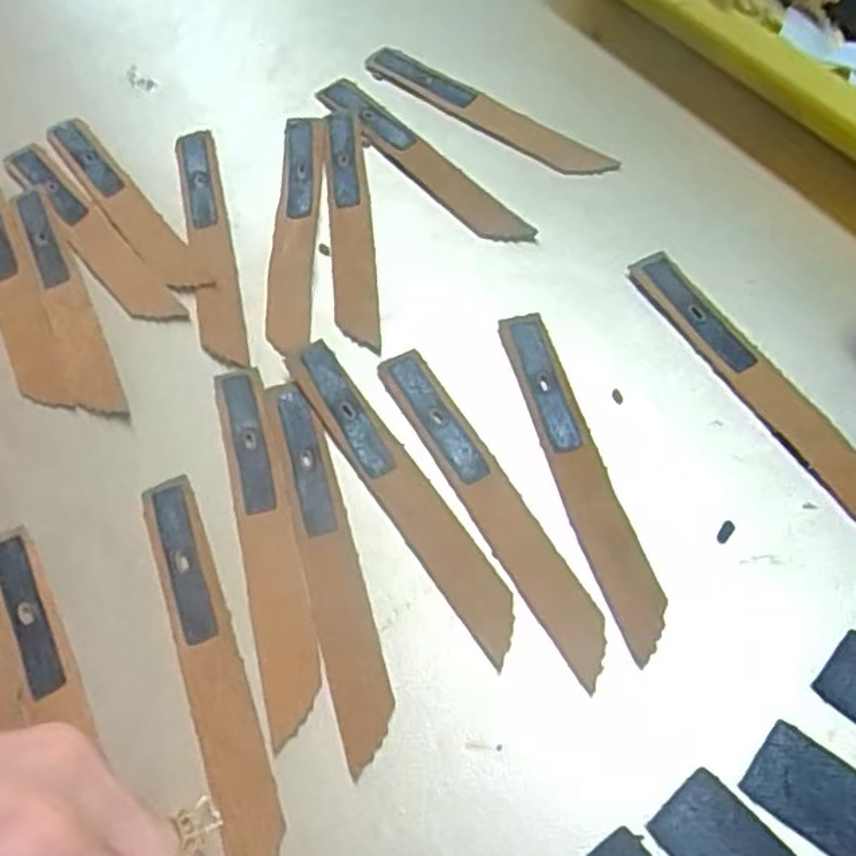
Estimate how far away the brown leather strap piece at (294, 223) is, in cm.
31.6
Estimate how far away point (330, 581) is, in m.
0.247
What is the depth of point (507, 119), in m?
0.343
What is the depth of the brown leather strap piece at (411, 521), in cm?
25.8
